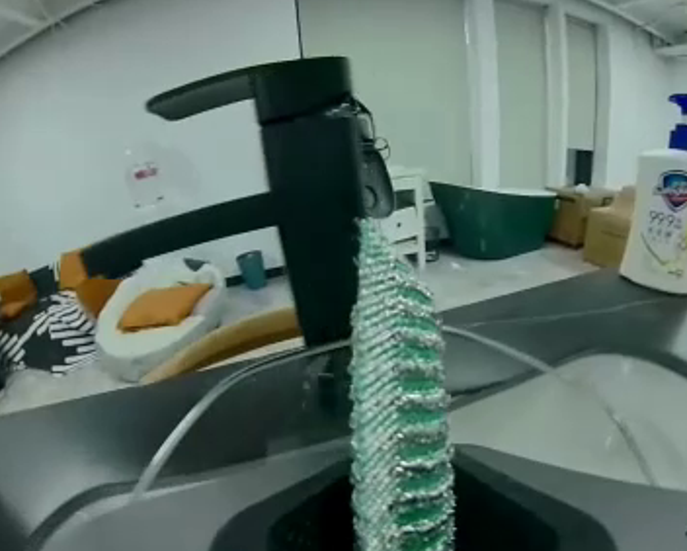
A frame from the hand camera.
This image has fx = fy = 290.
Query: For this image, determine the depth of the point at (x=428, y=206). No need to be exact.
Result: 2.6 m
Query: Let me know the depth of the point at (x=127, y=346). No need to be exact.
Result: 1.5 m
Query: Farther one, the point at (x=166, y=430) or the point at (x=623, y=202)?
Result: the point at (x=623, y=202)
Query: What depth does the camera see the point at (x=131, y=370) at? No need to be exact.
Result: 1.5 m
Query: If you stretched a string from the point at (x=127, y=346) straight to the point at (x=623, y=202), how long would it be? No need to be exact.
Result: 3.7 m
Query: I want to know how far the point at (x=606, y=229) is from the camera. No need to be exact.
Result: 1.8 m
Query: dist the point at (x=430, y=194) to the point at (x=166, y=430)? No need to be exact.
Result: 2.7 m
